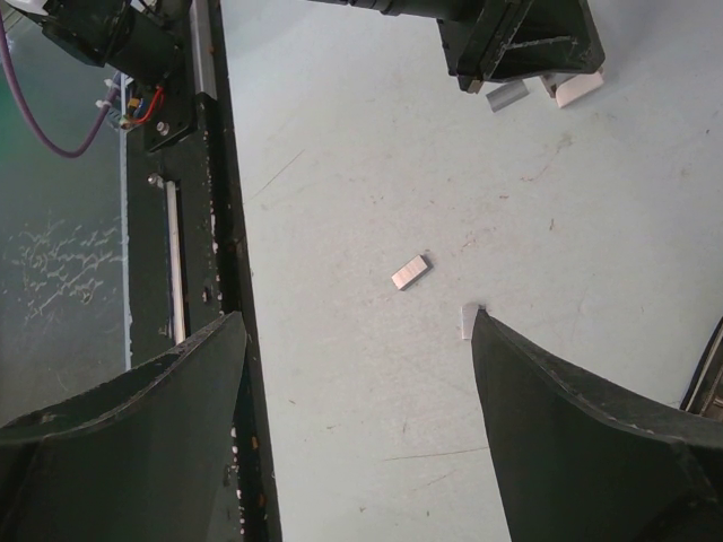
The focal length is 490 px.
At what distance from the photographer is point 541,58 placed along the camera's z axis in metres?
0.28

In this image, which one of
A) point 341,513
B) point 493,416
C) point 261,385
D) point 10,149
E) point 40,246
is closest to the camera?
point 493,416

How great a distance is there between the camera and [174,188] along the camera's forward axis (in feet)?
1.62

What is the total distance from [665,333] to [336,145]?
27.4cm

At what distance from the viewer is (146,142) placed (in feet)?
1.72

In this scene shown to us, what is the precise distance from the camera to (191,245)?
0.47m

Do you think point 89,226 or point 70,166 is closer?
point 89,226

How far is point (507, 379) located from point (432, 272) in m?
0.23

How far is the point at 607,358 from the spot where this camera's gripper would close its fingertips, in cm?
19.5

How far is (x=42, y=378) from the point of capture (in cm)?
53.6

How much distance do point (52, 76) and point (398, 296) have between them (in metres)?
0.63

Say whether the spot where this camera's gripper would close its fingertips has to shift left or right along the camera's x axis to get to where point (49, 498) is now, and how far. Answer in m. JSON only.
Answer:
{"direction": "left", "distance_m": 0.035}

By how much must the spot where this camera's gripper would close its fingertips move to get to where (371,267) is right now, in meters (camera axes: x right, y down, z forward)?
(0.009, -0.020, 0.217)

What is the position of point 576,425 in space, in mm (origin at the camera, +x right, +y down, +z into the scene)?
(35, 25, 78)

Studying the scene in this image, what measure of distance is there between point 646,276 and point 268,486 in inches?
12.01

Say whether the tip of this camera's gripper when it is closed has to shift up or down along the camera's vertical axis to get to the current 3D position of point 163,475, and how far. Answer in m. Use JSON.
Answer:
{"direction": "down", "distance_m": 0.020}

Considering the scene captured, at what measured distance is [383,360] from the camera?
0.35 m

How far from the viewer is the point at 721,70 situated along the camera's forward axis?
280 millimetres

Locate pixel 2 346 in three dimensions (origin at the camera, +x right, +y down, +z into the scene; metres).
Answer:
(-0.438, 0.092, 0.590)

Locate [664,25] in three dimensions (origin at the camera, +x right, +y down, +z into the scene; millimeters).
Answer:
(189, -153, 300)

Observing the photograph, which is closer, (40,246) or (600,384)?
(600,384)

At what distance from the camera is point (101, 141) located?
57.7cm

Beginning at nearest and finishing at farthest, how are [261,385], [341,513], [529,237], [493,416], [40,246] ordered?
[493,416] → [529,237] → [341,513] → [261,385] → [40,246]

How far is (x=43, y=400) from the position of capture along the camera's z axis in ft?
1.73

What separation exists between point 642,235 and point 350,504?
0.840ft

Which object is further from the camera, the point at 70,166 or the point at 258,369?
the point at 70,166

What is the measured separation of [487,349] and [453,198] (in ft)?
0.75
